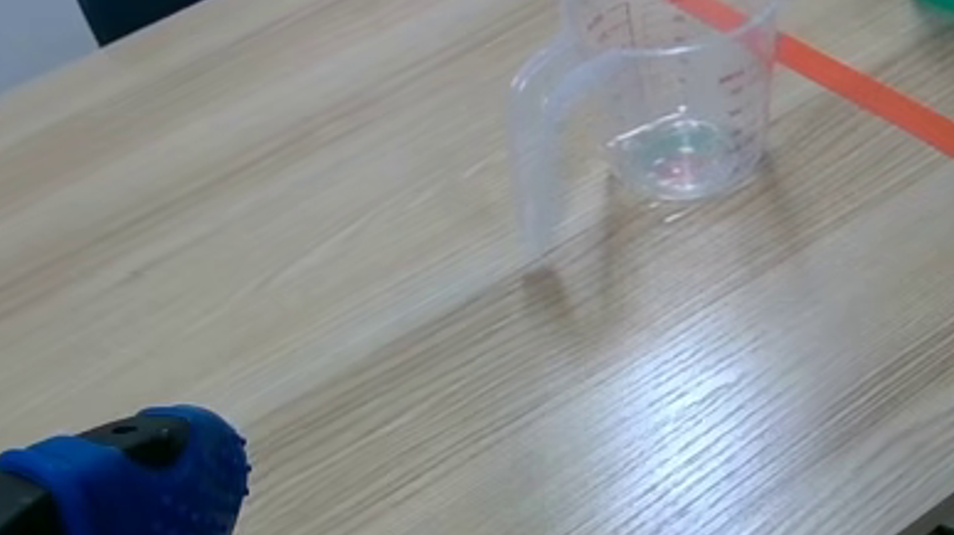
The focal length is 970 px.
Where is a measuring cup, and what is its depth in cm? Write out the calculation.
Location: (661, 53)
Opposite edges: (512, 107), (767, 84)
Apparent size = √((767 - 512)² + (107 - 84)²) = 256 px
Actual size ≈ 10.7 cm
Distance = focal length · actual size / apparent size = 970 · 10.7 / 256 = 40.5 cm
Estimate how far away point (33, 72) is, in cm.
94.0
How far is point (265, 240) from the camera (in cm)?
48.1
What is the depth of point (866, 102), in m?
0.462
